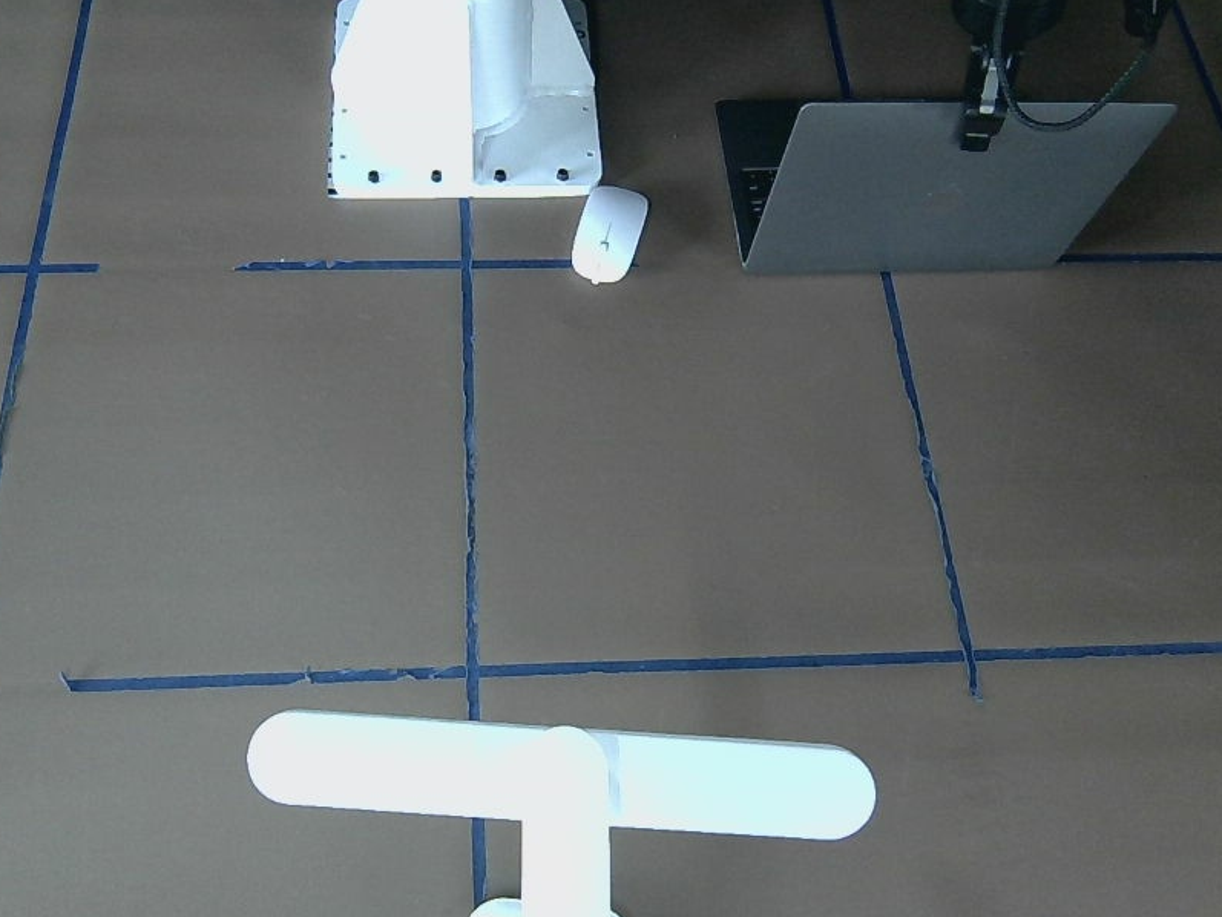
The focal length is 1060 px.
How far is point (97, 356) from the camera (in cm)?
93.5
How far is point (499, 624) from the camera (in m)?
0.853
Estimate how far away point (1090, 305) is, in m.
1.013
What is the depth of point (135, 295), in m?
0.965
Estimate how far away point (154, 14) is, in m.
1.117
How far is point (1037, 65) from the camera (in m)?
1.137
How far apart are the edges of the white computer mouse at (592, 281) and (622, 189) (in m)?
0.107
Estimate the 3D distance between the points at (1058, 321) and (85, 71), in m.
0.994
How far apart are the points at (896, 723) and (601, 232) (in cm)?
51.2
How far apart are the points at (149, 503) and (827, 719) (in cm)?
58.0
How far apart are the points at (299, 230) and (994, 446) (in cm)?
67.1
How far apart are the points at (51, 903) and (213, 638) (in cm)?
21.9
